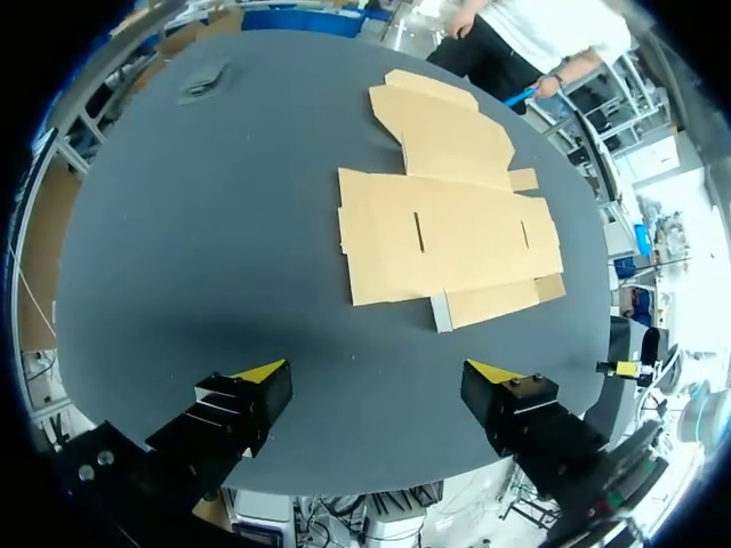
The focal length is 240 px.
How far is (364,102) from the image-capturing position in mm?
260

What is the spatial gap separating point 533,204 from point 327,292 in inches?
14.72

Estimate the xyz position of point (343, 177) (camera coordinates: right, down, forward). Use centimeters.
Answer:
(-3.4, -10.9, 23.3)

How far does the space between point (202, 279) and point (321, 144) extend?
0.187m

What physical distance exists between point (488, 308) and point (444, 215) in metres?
0.125

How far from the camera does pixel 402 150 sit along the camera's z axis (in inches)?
10.29

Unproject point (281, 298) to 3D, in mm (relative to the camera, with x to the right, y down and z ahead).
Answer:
(-83, 15, 201)

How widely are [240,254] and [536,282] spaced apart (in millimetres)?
390

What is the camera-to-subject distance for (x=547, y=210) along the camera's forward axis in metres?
0.355

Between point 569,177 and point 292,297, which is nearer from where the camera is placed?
point 292,297

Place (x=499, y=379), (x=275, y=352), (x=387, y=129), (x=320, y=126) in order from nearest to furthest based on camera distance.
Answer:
(x=499, y=379) → (x=275, y=352) → (x=320, y=126) → (x=387, y=129)

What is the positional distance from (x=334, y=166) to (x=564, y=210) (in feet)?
1.590

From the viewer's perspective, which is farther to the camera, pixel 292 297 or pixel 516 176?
pixel 516 176

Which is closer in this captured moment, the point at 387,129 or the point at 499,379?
the point at 499,379

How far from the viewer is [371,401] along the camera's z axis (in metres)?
0.214

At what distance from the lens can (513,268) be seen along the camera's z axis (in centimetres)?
29.7

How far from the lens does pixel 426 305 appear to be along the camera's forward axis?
0.805 feet

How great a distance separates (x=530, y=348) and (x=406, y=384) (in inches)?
8.24

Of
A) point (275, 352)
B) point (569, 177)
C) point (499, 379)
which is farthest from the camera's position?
point (569, 177)

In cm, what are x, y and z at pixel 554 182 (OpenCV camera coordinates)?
(40.0, -22.3, 39.4)

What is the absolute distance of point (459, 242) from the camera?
0.270 meters

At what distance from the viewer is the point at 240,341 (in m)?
0.184

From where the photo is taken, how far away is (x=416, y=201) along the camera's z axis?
257 millimetres
